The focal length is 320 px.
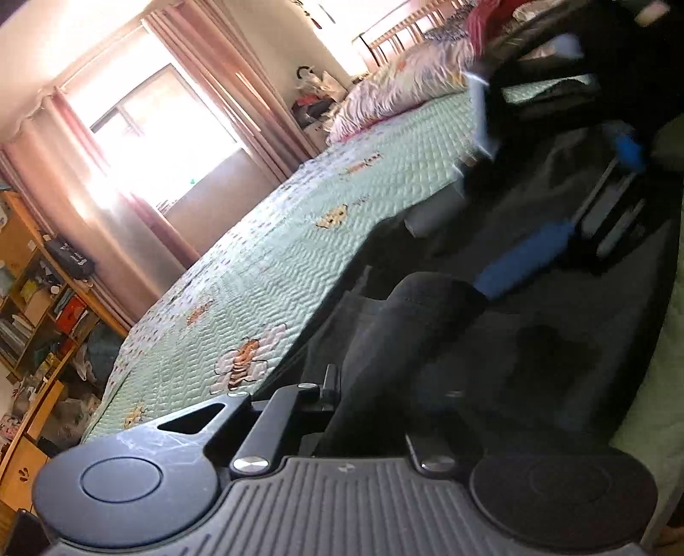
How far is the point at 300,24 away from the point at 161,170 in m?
1.671

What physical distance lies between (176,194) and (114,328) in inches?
46.05

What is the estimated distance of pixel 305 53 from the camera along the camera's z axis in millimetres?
2115

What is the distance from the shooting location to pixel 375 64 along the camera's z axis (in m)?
1.657

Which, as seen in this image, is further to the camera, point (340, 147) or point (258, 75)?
point (258, 75)

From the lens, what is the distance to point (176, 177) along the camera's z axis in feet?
7.488

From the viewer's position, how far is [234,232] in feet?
4.536

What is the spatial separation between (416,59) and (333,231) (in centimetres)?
94.9

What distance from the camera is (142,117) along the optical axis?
2.243 meters

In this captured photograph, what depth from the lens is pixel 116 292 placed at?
1892 mm

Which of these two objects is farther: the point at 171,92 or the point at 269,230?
the point at 171,92

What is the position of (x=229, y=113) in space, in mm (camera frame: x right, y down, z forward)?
(-918, -1412, 2082)

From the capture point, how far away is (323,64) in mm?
2113

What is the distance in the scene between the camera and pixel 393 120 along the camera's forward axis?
1152 millimetres

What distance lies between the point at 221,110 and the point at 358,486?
2.657 m

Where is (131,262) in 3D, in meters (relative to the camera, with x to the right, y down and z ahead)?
(-1.554, -0.222, 1.908)

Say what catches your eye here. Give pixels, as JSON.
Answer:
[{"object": "green quilted bed cover", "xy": [278, 265]}, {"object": "soft black cloth garment", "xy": [491, 342]}]

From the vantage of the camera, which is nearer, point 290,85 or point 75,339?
point 75,339
